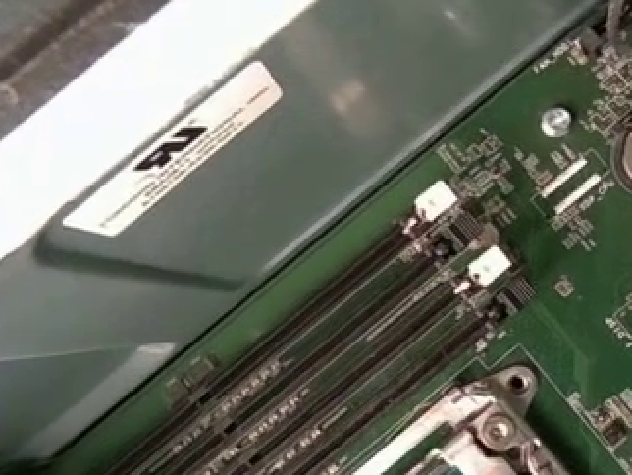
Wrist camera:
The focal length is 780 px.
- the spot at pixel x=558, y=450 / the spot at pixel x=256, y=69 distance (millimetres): 143
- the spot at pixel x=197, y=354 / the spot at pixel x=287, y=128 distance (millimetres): 103
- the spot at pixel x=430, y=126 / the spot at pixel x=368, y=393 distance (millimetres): 71
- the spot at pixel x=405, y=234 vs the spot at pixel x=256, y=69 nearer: spot at pixel x=256, y=69
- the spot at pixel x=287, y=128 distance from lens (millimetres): 122
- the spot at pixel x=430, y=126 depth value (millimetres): 199
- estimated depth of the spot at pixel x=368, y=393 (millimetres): 201
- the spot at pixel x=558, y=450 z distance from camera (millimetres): 194
